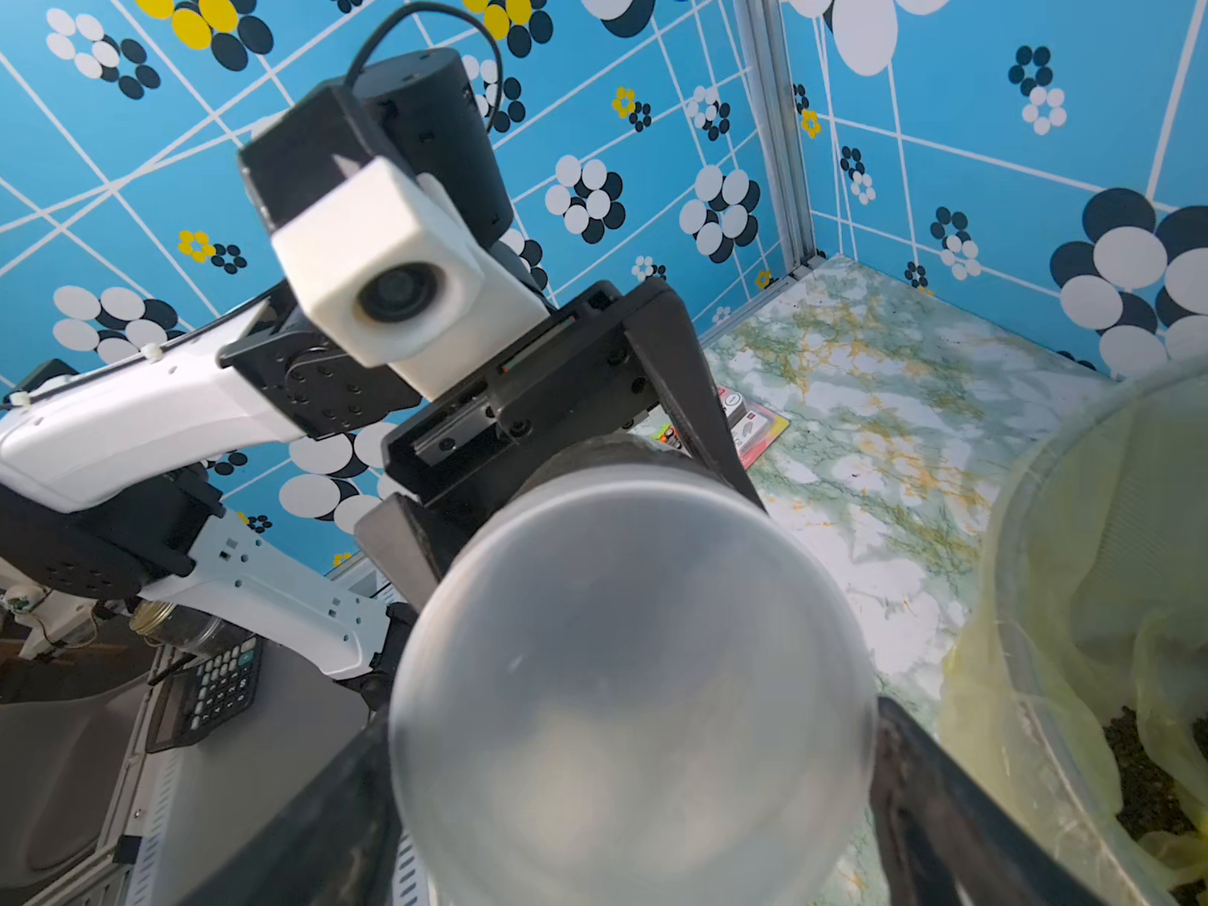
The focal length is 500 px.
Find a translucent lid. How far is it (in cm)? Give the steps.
Location: (630, 800)
Opposite edges: (395, 685), (873, 685)
Apparent size = 873 - 395 = 478 px
Physical size: about 7.9 cm
Distance from the camera = focal length * physical size / apparent size = 500 * 7.9 / 478 = 8.3 cm
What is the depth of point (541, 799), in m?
0.089
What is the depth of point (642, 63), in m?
0.640
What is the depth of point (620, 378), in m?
0.171
